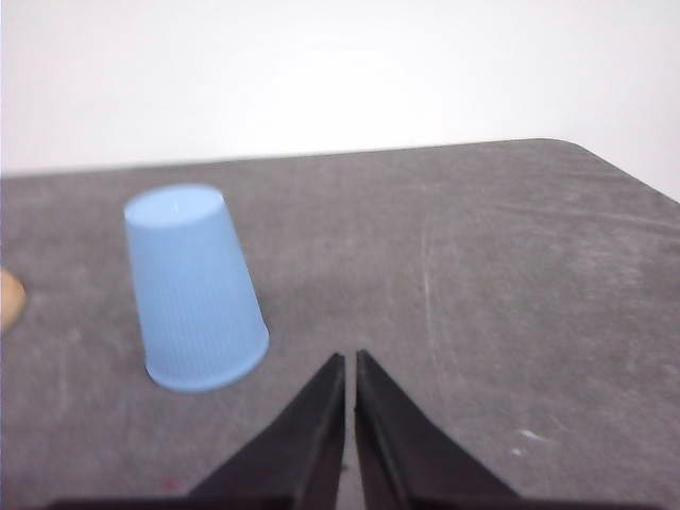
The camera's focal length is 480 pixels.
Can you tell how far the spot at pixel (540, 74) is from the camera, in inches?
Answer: The depth is 26.8 in.
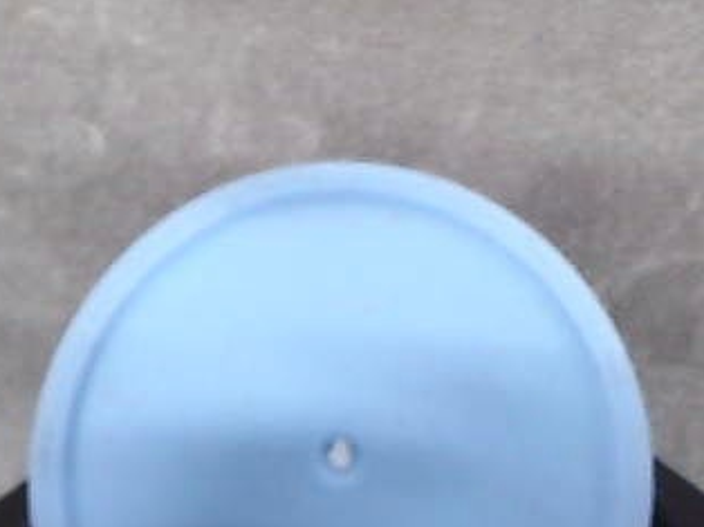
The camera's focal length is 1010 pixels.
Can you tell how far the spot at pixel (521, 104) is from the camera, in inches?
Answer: The depth is 8.3 in.
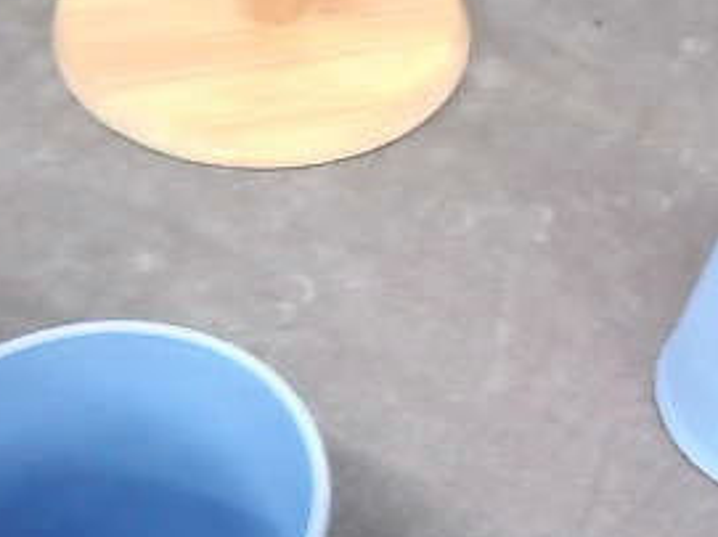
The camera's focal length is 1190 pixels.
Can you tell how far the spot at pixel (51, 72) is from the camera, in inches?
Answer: The depth is 18.3 in.
